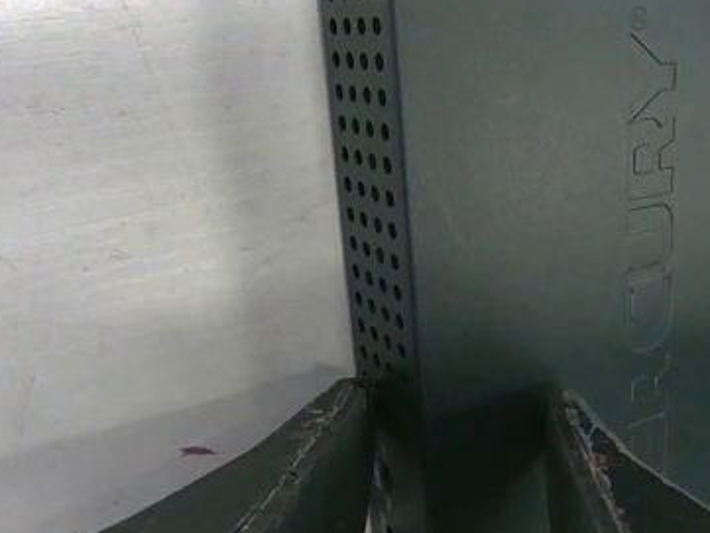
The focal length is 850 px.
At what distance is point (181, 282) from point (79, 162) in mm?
24

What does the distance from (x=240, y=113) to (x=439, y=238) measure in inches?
1.47

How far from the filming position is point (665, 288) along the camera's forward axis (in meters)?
0.153

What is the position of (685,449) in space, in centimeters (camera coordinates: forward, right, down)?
(16.5, 6.8, 3.7)

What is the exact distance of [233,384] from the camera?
149 millimetres

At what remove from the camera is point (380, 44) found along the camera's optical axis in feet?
0.408

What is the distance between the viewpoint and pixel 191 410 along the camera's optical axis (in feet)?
0.481

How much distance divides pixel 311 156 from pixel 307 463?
58mm

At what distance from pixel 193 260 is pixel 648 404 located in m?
0.088

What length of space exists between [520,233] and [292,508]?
64 millimetres

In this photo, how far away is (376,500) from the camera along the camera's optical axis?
16.0cm

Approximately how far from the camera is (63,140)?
0.130 meters

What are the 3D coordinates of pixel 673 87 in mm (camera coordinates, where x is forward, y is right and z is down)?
(144, 56, -31)

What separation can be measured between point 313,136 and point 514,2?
4.0 centimetres

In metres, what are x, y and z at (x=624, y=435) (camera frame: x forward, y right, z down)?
(0.156, 0.052, 0.032)

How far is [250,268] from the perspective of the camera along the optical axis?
14.6 cm

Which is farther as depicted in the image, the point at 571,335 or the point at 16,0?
the point at 571,335

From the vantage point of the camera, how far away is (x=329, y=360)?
0.155 m

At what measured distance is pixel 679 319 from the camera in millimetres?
157

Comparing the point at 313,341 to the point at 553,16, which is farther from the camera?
the point at 313,341

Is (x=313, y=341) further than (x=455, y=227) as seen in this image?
Yes
